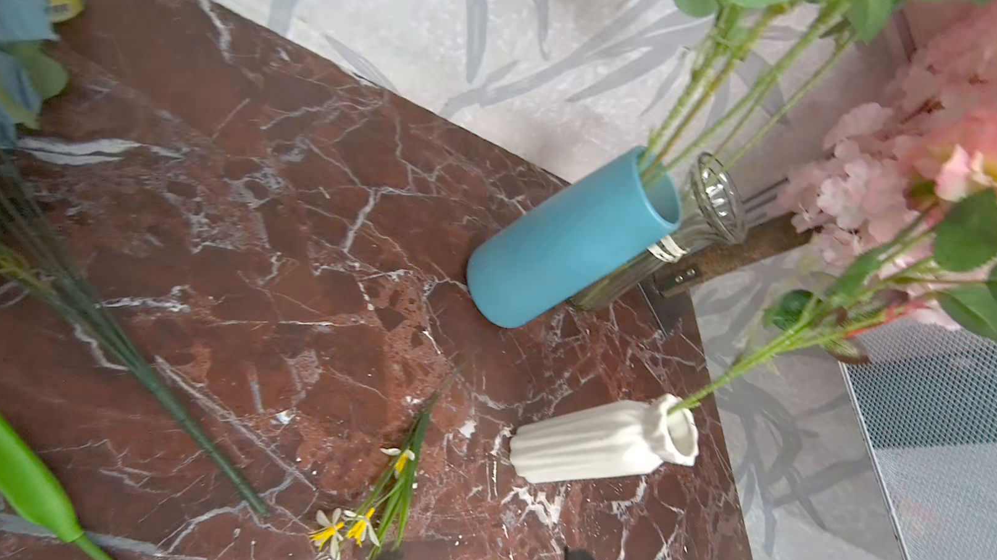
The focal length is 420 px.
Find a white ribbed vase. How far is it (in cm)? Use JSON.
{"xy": [617, 438], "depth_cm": 34.4}
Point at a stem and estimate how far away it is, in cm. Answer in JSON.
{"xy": [81, 541], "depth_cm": 23.6}
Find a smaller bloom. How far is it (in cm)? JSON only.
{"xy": [333, 523], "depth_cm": 30.6}
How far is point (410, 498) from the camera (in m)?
0.367
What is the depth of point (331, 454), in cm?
33.9
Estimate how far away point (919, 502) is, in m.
0.535
